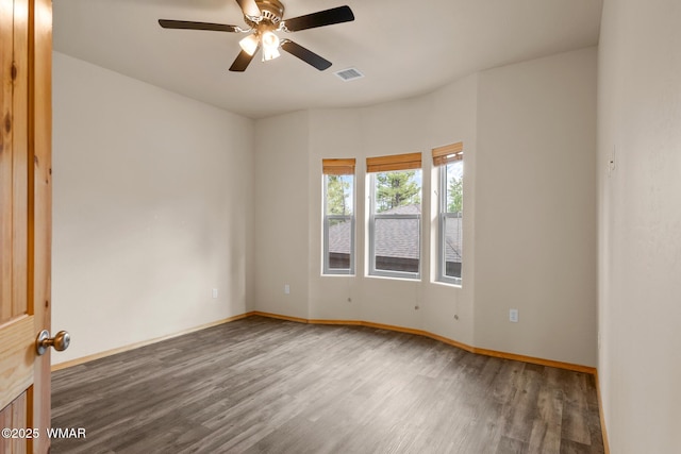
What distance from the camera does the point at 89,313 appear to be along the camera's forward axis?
3.54 m

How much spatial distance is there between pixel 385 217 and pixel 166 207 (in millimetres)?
2662

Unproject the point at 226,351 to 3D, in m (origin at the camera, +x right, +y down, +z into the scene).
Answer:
(-1.20, 1.31, 3.84)

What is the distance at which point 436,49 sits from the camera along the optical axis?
3.28 m

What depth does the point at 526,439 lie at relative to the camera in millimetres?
2250

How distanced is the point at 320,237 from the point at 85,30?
322cm

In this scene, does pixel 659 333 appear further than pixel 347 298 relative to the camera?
No

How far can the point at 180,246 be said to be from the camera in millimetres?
4422

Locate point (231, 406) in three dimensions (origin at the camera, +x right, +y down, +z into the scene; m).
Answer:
(-0.79, 1.30, 2.65)

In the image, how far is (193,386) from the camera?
9.80 feet

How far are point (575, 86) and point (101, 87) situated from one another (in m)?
4.51

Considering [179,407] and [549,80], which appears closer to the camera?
[179,407]

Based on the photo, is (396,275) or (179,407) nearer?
(179,407)

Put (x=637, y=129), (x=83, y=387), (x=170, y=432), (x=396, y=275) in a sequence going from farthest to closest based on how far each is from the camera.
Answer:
1. (x=396, y=275)
2. (x=83, y=387)
3. (x=170, y=432)
4. (x=637, y=129)

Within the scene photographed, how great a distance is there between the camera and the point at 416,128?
4469 mm

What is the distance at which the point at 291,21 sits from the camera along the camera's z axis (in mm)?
2420

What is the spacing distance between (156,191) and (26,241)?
348 cm

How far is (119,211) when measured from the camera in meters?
3.81

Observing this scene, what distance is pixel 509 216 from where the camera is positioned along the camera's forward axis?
3617 mm

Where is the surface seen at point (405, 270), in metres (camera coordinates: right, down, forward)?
(0.83, 0.55, 4.66)

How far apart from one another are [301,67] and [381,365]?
119 inches

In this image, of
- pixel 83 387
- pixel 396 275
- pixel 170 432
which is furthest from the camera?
pixel 396 275

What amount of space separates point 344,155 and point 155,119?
7.50ft
